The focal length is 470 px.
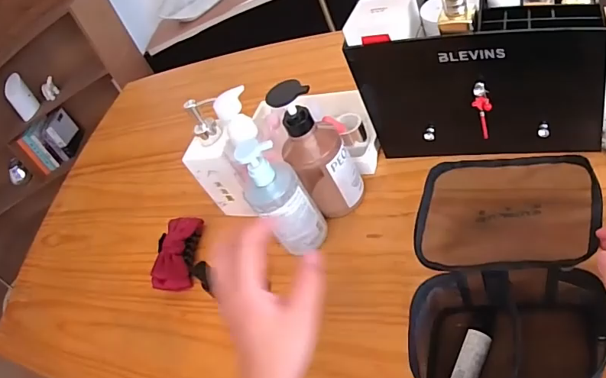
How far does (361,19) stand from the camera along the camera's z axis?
528mm

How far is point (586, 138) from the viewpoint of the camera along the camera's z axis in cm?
50.4

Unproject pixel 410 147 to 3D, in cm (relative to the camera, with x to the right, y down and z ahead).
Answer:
(14.4, -5.6, 62.3)

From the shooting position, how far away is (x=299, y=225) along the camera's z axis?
1.885 feet

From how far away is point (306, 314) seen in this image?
0.38m

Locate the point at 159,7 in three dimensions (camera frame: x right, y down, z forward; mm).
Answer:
(-736, -831, 2062)

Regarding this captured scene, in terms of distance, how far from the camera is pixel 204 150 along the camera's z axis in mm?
644

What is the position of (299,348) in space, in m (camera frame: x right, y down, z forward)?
(-0.008, 0.129, 0.374)

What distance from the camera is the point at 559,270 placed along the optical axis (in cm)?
36.6

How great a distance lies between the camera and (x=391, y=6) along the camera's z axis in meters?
0.52

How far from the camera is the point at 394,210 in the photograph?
0.62m

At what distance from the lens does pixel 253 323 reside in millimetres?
378
